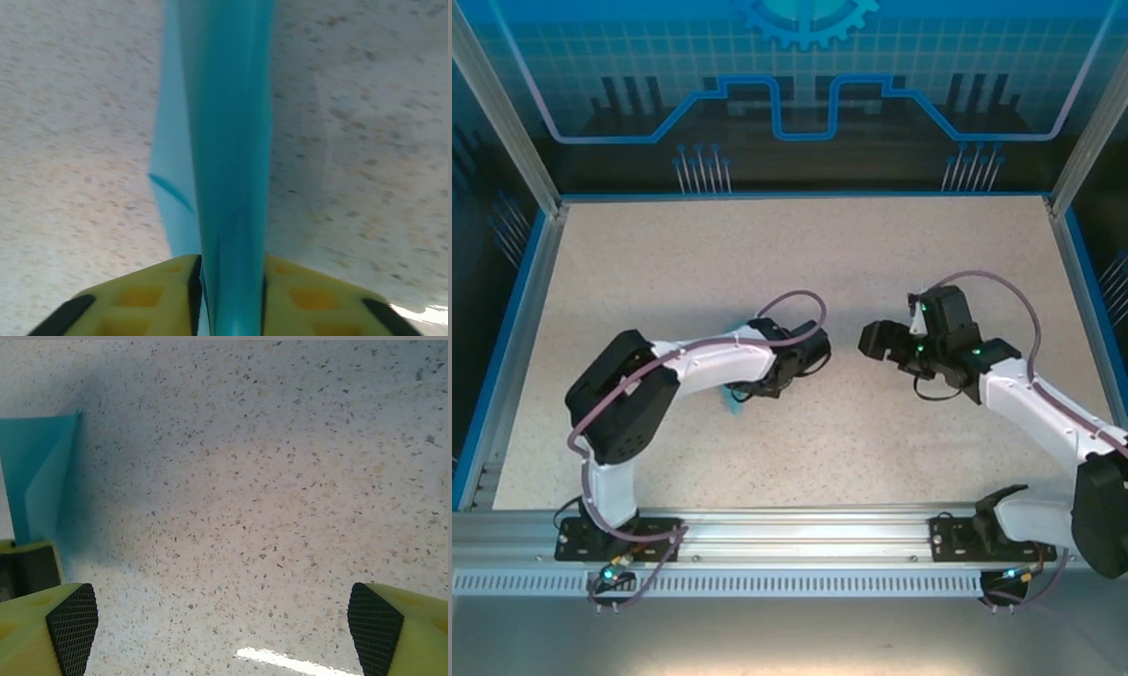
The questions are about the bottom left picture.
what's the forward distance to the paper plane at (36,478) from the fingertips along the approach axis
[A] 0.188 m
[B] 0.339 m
[A]

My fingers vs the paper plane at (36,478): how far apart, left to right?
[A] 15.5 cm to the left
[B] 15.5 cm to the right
[A]

